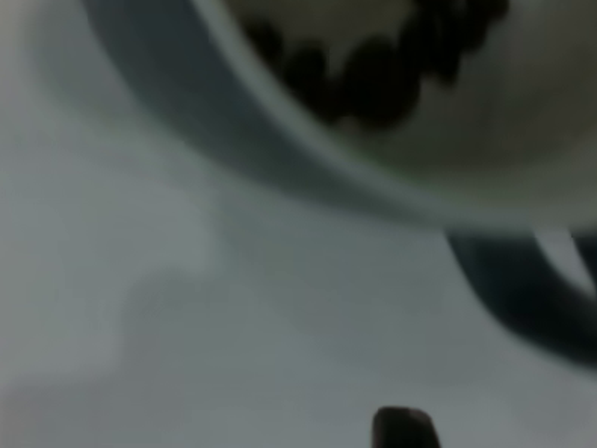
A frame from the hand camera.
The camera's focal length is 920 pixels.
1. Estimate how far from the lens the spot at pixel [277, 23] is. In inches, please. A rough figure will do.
Estimated at 7 inches.
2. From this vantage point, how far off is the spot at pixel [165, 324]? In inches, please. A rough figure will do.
The camera is 7 inches from the spot at pixel [165, 324].
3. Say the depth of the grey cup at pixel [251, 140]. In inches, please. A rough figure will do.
7 inches, roughly.
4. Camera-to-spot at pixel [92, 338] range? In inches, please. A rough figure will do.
I'd say 7 inches.
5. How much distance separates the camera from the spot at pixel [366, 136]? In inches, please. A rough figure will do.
I'd say 7 inches.
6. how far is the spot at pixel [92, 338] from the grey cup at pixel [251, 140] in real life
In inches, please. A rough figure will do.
I get 2 inches.
